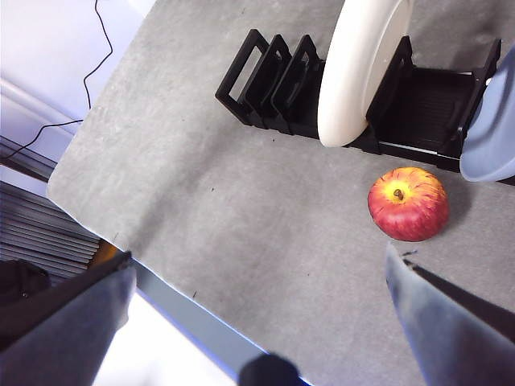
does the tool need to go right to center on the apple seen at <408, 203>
Yes
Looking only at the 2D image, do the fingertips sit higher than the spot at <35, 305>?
Yes
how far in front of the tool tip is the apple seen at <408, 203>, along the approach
Around 0.195 m
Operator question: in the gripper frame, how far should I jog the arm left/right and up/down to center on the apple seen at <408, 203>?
Right: 0.135 m, then down: 0.060 m
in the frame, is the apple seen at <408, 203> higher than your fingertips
Yes
